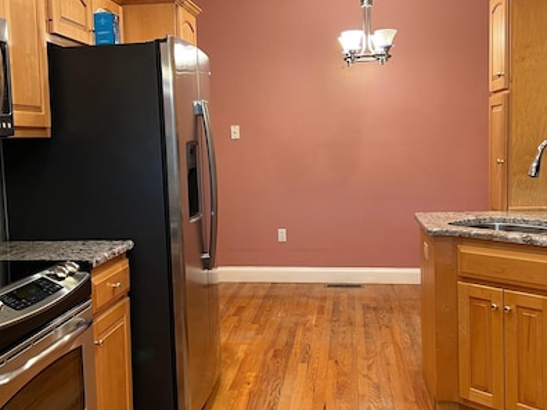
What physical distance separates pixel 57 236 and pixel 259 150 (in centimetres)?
302

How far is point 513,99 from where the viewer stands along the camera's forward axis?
11.2ft

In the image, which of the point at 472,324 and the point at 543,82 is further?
the point at 543,82

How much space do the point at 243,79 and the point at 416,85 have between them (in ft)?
4.81

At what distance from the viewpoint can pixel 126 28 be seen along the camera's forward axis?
398cm

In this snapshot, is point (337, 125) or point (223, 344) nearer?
point (223, 344)

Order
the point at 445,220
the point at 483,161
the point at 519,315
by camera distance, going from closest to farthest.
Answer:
the point at 519,315, the point at 445,220, the point at 483,161

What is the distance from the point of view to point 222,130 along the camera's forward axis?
5.65m

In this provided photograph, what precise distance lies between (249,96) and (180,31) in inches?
60.1

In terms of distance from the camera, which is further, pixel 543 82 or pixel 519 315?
pixel 543 82

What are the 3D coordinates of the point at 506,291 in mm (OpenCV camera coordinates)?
(955, 355, 2678)

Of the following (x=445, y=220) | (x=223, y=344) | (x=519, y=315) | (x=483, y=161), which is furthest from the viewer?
(x=483, y=161)

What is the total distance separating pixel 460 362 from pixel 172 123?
162 centimetres

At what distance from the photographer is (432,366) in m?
2.99

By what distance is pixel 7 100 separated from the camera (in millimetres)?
2120

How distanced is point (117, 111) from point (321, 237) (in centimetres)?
322

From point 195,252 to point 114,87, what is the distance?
82cm

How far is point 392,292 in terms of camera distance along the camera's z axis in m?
5.28

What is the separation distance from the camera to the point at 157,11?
3955 mm

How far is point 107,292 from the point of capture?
8.05 feet

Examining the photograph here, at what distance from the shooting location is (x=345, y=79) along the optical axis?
544 centimetres

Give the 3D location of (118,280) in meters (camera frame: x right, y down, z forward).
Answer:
(-0.62, 0.30, 2.57)

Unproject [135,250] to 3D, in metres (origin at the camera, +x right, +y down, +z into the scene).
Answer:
(-0.59, 0.19, 2.71)
